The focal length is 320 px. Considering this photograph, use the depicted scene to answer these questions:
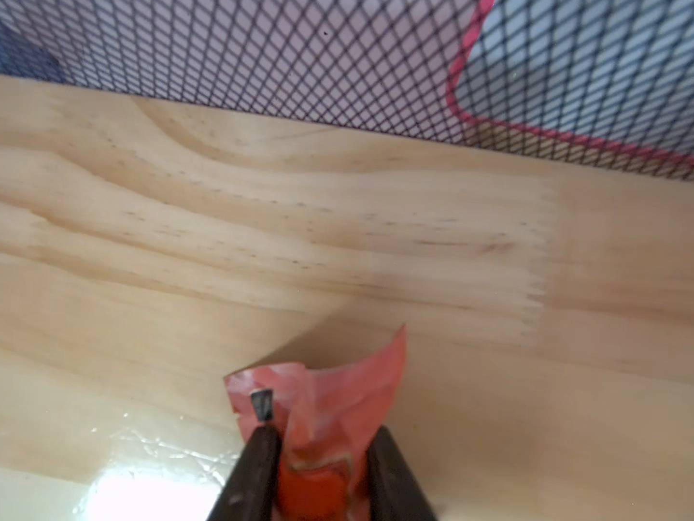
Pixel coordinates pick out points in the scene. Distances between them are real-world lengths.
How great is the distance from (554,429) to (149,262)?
131mm

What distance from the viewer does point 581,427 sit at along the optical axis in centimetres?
9.9

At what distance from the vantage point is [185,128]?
3.87 inches

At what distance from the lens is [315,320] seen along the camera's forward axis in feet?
0.324

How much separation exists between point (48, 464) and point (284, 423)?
82 millimetres

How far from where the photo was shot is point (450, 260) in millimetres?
99

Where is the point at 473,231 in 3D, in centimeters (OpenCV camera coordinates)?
(3.7, -0.8, 9.9)

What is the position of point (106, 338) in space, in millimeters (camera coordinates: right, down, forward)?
(-75, 23, 97)

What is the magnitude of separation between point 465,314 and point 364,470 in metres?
0.050

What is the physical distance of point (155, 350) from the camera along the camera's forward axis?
0.097 metres

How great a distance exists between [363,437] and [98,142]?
0.365 ft

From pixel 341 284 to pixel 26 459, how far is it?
11.1 centimetres

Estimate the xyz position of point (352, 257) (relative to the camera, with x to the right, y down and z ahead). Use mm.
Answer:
(1, -1, 99)

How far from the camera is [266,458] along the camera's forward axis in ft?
0.226

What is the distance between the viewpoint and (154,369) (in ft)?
0.319

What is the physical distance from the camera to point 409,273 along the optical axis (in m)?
0.099

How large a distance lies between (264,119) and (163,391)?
0.084m

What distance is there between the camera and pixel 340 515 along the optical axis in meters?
0.068
